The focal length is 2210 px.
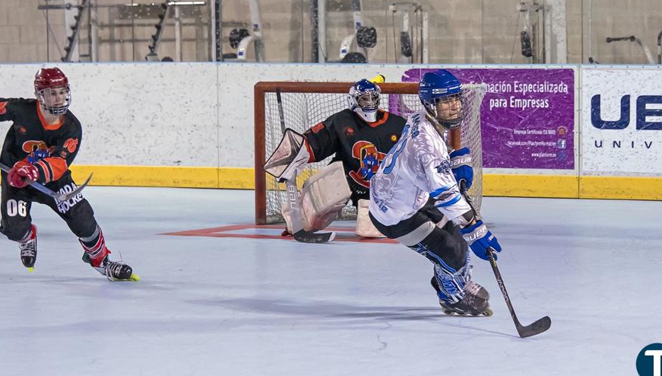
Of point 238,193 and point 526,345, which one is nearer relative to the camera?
point 526,345

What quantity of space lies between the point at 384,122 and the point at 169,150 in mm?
7150

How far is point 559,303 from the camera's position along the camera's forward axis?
399 inches

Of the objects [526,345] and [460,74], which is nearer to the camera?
[526,345]

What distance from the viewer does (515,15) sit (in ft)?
69.8

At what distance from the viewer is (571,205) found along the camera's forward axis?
18669 millimetres

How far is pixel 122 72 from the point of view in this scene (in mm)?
22313

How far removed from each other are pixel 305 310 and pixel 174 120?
480 inches

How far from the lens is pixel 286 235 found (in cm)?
1530

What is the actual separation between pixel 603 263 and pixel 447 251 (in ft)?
10.9

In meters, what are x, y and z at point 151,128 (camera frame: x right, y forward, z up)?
(-1.79, 22.08, 0.60)

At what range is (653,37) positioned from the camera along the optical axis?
803 inches

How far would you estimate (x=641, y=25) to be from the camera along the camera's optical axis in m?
20.5

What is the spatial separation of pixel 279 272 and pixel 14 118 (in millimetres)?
1692

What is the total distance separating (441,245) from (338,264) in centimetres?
344

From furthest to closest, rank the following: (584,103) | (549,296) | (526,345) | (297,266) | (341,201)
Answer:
(584,103) > (341,201) > (297,266) > (549,296) > (526,345)

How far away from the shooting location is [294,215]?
15.0 meters

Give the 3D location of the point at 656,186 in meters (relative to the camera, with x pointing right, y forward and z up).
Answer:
(2.81, 19.14, 0.02)

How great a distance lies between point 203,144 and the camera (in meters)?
21.8

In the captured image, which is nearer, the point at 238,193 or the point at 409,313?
the point at 409,313

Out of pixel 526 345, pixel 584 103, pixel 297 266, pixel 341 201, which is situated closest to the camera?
pixel 526 345

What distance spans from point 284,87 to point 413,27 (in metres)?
5.16

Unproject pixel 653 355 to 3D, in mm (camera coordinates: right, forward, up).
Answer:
(1134, 7790, -590)
